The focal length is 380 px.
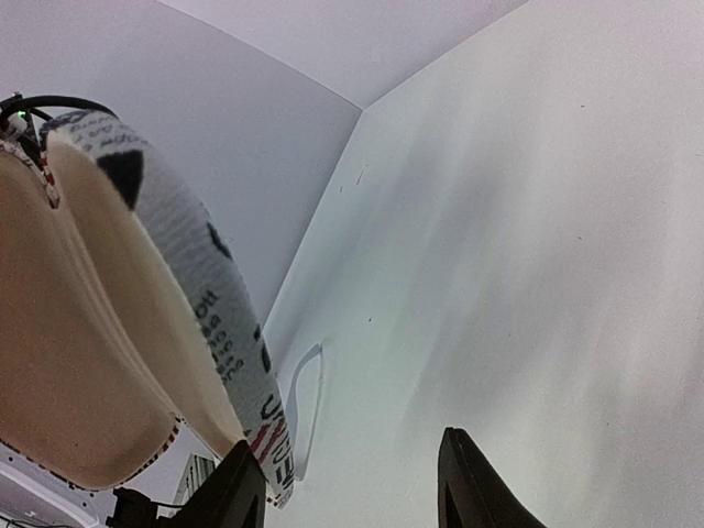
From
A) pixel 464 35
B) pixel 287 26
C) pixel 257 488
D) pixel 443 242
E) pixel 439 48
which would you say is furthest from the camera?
pixel 287 26

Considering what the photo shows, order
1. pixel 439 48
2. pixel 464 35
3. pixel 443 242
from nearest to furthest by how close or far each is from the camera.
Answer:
pixel 443 242, pixel 464 35, pixel 439 48

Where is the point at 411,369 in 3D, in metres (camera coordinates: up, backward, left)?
(-0.073, -0.256, -0.047)

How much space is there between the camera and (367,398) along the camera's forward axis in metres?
0.285

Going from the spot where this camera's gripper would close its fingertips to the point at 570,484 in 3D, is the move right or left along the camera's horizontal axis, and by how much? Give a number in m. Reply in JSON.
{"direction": "right", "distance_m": 0.097}

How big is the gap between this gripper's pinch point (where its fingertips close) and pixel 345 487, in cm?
19.8

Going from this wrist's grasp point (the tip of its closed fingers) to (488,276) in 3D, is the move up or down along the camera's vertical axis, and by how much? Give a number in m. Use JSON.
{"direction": "up", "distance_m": 0.045}

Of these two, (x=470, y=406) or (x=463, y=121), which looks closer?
(x=470, y=406)

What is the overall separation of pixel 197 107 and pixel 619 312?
27.24 inches

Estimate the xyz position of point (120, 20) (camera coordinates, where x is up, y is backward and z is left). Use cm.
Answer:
(47.6, -54.1, 43.6)

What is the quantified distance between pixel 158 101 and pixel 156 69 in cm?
6.9

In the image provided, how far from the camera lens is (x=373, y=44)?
1.750 feet

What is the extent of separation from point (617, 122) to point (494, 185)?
10.5 cm

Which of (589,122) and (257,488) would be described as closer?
(257,488)

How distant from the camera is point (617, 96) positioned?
0.176 m

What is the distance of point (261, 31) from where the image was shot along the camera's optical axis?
600 mm

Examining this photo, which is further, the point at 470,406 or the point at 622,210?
the point at 470,406

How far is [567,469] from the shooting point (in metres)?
0.127

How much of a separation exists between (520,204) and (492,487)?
203 mm

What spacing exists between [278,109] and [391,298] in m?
0.515

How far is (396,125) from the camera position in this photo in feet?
1.635

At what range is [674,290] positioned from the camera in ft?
0.382

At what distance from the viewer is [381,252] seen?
379 mm

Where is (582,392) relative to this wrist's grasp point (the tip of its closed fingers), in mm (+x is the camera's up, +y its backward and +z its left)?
(-5, -46, -107)

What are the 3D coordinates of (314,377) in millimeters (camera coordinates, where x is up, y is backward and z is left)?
(-119, -386, 32)

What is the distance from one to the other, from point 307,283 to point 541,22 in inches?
17.24

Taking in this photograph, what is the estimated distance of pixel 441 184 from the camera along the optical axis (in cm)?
32.9
